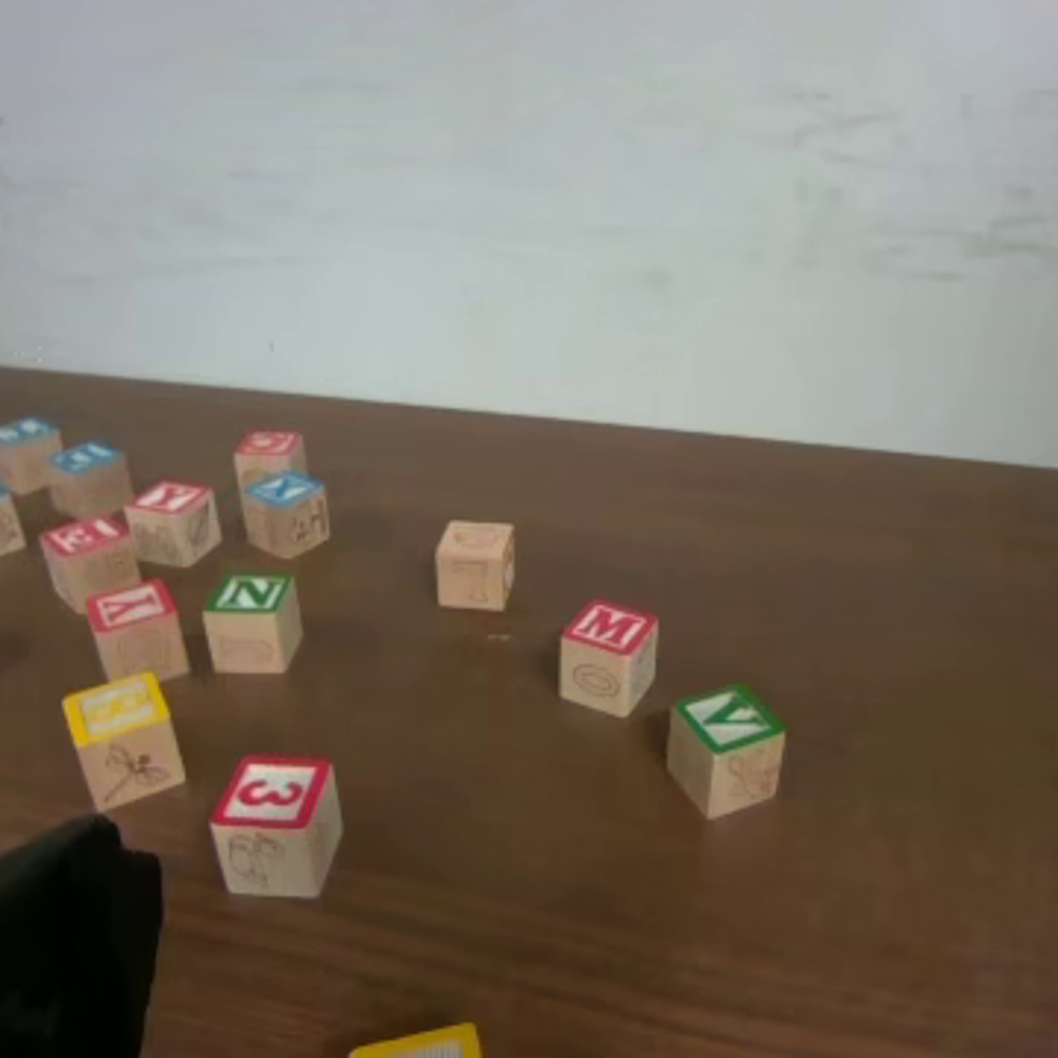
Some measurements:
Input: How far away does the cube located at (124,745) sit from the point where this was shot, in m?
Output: 0.322 metres
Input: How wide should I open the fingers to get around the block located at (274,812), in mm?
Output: 41 millimetres
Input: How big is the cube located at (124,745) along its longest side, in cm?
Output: 4.1 centimetres
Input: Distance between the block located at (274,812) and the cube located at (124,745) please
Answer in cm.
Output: 7.1 centimetres
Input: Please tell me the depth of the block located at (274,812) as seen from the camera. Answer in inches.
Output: 11.4 inches
